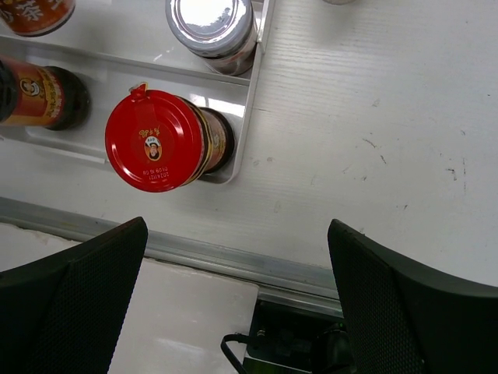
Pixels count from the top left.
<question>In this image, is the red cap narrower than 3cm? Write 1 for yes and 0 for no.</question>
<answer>0</answer>
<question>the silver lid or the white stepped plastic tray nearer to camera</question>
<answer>silver lid</answer>
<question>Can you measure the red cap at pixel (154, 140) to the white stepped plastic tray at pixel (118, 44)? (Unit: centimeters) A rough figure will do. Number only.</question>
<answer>20</answer>
